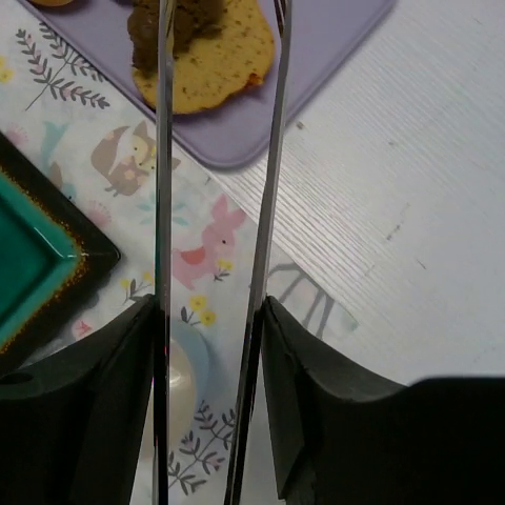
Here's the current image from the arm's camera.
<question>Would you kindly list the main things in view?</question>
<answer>Purple tray, food, green dish with dark rim, patterned cloth, white surface, gripper</answer>
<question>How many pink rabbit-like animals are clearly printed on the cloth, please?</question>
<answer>One</answer>
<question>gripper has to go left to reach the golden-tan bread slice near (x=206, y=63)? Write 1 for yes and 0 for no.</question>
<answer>1</answer>
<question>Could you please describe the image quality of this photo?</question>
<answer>The photo is evenly lit but somewhat soft and grainy.</answer>
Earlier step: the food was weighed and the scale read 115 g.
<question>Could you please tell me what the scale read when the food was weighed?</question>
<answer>115 g</answer>
